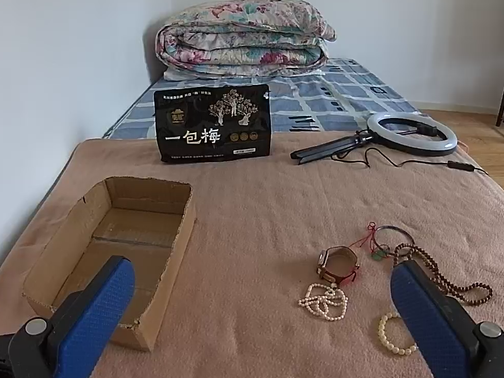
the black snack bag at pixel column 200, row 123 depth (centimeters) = 62.7
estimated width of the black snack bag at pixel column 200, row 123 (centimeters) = 15.1
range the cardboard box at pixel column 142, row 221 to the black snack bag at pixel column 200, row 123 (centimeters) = 23.8
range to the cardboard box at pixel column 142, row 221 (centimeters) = 48.0
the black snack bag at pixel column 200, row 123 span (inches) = 9.3
